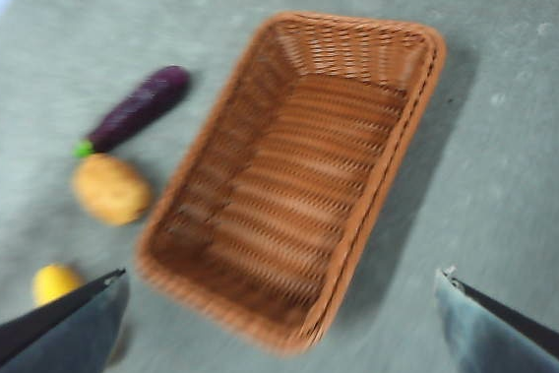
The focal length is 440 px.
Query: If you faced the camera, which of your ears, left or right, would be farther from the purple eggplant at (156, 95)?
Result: Left.
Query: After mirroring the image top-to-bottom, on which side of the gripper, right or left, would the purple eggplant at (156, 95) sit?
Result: Left.
